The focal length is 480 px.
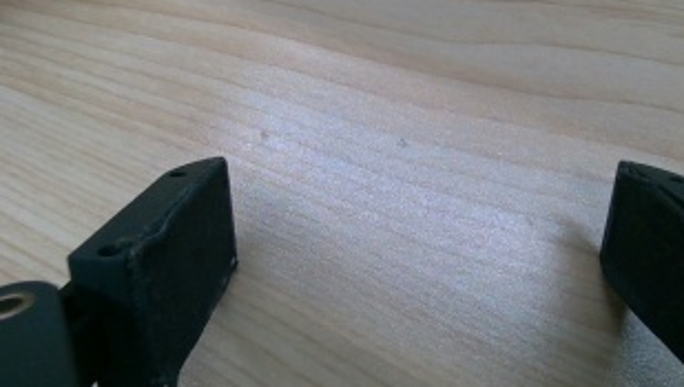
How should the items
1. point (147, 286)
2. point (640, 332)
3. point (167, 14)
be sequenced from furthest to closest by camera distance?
1. point (167, 14)
2. point (640, 332)
3. point (147, 286)

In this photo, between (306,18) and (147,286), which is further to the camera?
(306,18)

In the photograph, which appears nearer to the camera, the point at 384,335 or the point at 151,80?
the point at 384,335

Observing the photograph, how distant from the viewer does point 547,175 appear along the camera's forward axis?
0.108 m

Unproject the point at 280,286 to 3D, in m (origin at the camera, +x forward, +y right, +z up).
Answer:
(0.102, -0.013, -0.019)

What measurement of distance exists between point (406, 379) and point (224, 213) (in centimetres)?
4.6

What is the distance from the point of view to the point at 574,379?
0.090 m

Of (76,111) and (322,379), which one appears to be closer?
(322,379)

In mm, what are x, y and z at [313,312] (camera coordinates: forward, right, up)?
(99, -6, -24)

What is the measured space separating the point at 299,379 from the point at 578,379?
2.09 inches

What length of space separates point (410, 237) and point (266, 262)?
1.22 inches

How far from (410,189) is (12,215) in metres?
0.089

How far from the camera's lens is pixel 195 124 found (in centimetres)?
12.0

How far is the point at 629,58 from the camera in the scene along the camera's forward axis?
120 millimetres

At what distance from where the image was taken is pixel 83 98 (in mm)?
126

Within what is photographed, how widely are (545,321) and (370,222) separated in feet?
0.135

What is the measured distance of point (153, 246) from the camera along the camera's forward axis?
6.5 centimetres

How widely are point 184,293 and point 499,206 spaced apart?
0.067 metres

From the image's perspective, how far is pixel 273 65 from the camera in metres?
0.126

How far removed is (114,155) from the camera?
0.118 metres

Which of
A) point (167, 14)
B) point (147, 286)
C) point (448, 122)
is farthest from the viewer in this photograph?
point (167, 14)

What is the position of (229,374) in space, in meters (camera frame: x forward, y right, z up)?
(0.095, -0.021, -0.035)

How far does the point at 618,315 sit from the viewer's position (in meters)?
0.094
